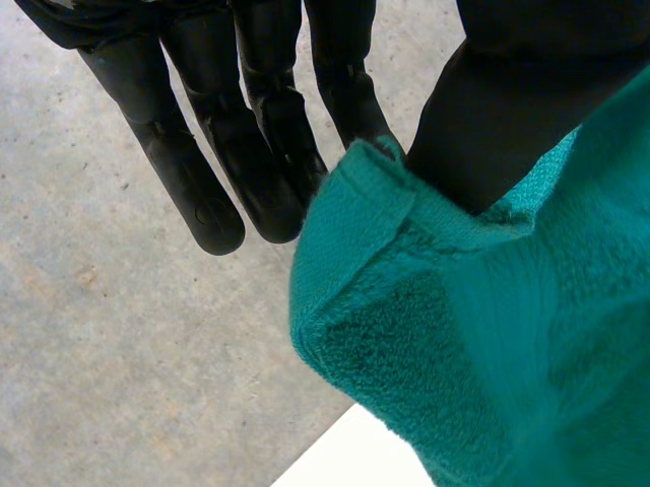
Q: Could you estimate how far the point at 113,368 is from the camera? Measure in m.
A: About 0.552 m
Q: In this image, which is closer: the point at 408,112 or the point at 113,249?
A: The point at 113,249
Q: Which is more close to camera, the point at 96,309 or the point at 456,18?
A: The point at 96,309
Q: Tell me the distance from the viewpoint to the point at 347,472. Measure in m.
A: About 0.508 m
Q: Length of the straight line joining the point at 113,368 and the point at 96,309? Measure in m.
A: About 0.085 m
